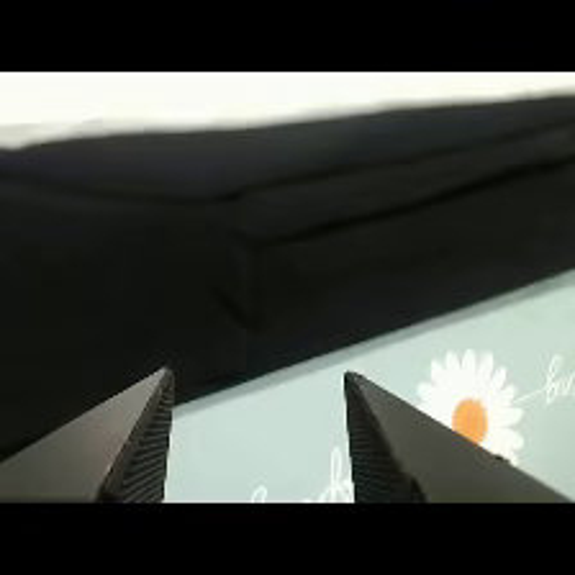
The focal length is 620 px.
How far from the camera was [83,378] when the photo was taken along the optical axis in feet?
1.21

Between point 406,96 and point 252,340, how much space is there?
25.2cm

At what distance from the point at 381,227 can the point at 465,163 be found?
0.368ft

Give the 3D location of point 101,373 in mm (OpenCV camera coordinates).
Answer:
(-101, 46, 374)

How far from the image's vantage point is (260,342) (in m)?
0.43

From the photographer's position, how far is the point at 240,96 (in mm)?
442

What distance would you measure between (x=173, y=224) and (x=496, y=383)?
306 mm

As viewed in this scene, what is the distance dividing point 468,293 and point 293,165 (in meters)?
0.19

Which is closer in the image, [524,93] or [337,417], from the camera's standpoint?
[337,417]

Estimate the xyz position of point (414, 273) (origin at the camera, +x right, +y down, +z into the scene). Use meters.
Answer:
(0.118, -0.020, 0.494)

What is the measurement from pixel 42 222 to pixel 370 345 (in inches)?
9.81

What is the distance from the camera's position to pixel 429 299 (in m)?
0.50

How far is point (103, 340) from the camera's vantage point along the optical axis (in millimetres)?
377

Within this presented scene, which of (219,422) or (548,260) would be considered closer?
(219,422)

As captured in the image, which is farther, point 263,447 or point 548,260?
point 548,260

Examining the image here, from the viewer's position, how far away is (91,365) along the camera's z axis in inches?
14.65

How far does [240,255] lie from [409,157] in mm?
178

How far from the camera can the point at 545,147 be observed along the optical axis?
22.74 inches

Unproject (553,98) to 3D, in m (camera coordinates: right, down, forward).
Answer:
(0.274, -0.192, 0.593)

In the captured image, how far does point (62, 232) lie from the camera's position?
374mm

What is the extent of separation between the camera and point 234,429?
16.12 inches
